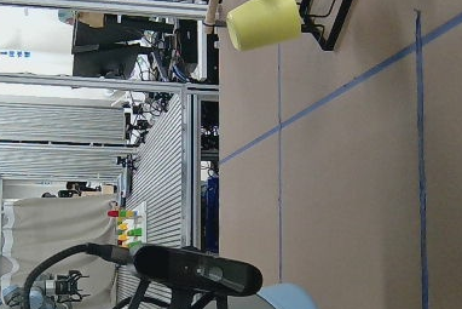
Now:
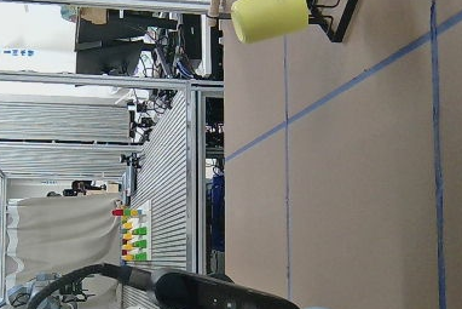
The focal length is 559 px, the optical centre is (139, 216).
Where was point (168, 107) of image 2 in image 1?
[164, 110]
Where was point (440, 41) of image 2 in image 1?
[425, 52]
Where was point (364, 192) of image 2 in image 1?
[352, 194]
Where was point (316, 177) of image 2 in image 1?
[307, 180]
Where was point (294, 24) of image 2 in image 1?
[287, 33]
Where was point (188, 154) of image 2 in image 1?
[183, 157]
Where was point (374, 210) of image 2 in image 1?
[361, 212]
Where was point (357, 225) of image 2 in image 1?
[345, 227]
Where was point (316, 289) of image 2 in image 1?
[306, 288]
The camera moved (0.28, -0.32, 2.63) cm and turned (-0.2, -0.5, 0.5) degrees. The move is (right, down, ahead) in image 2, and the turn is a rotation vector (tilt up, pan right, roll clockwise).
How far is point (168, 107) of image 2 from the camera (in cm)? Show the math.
Match in image 1: (164, 110)
Lens distortion: small
With the camera's turn undone = (164, 110) rotated by (0.2, 0.5, -0.5) degrees = (168, 108)
Parallax in y = 108 − 107 = 1 px, too small to triangulate
Depth by eye ≈ 236.0 cm
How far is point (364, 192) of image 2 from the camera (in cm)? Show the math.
Match in image 1: (352, 194)
Lens distortion: small
With the camera's turn undone = (352, 194) rotated by (0.2, 0.5, -0.5) degrees = (357, 190)
Parallax in x = 357 − 364 = -7 px, too small to triangulate
Depth by eye ≈ 72.0 cm
